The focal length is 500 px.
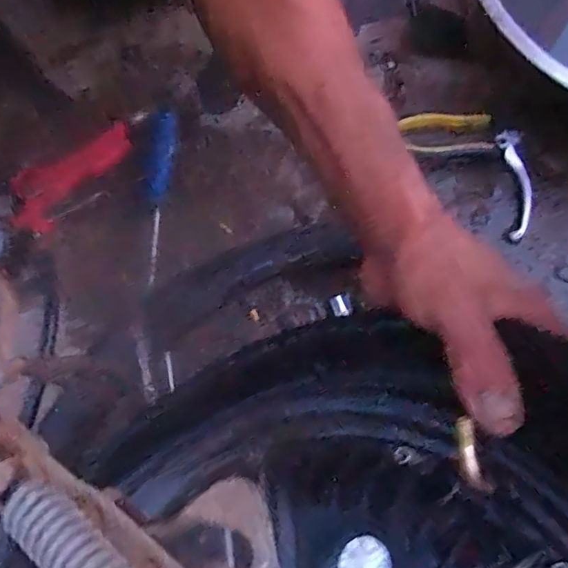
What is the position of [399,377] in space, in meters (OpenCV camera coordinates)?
(0.058, 0.046, 0.248)

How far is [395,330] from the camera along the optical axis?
0.26 m

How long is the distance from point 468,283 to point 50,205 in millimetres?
387

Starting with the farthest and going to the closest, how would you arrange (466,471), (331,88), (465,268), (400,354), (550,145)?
(550,145) → (331,88) → (400,354) → (465,268) → (466,471)

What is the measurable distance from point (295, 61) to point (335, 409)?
198 mm

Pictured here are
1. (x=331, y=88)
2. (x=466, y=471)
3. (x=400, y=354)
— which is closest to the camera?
(x=466, y=471)

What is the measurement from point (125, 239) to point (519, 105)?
15.02 inches

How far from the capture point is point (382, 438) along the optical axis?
0.23m

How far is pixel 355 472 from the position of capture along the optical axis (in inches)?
9.21

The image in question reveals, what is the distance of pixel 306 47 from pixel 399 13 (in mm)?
339

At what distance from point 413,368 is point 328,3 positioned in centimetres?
22.7

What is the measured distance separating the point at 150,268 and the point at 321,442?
0.26 metres

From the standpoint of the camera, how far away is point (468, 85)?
488 millimetres

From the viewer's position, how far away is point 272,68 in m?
0.30

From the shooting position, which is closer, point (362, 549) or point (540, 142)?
point (362, 549)

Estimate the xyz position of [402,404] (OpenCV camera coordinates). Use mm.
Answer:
(56, 56, 235)

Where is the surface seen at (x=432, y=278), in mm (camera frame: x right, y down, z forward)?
(69, -2, 228)

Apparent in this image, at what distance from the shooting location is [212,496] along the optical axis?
0.16 m

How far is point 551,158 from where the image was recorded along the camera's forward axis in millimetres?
421

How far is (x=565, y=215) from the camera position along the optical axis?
1.414 ft

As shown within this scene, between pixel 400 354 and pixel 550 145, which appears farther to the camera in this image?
pixel 550 145

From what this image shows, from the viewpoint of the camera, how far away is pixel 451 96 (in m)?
0.51

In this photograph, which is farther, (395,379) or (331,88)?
(331,88)
